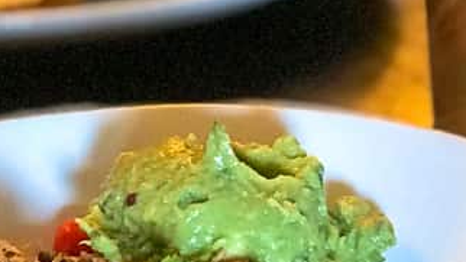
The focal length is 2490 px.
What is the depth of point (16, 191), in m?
0.642
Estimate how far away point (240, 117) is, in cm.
64.3
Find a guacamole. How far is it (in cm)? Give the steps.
Pixel: (239, 213)
Endpoints: (103, 190), (392, 236)
Span in the image = sqrt((392 - 103)**2 + (236 - 190)**2) = 293 px
True span ~ 7.0 cm
Distance = focal length * true span / span in the image = 2490 * 7.0 / 293 = 59.5 cm
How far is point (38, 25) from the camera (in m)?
0.738
